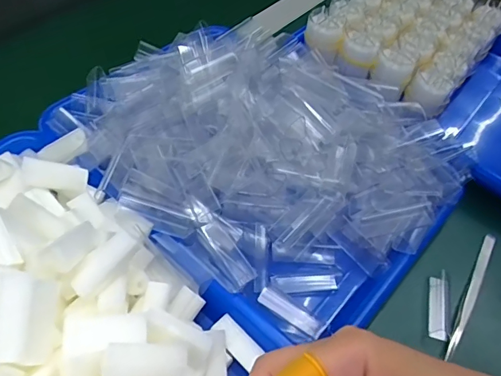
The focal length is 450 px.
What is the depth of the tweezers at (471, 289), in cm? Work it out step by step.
Edge pixels: (492, 235), (448, 361)
True size parallel to the image plane ≈ 11.2 cm
Size in pixels = √((492 - 448)² + (361 - 235)²) = 133 px
Distance from the camera = focal length × true size / size in pixels = 450 × 11.2 / 133 = 37.9 cm
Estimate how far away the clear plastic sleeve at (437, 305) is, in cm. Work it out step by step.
Edge pixels: (443, 269), (443, 341)
True size parallel to the image plane ≈ 5.9 cm
Size in pixels = 341 - 269 = 72 px
Distance from the camera = focal length × true size / size in pixels = 450 × 5.9 / 72 = 36.9 cm
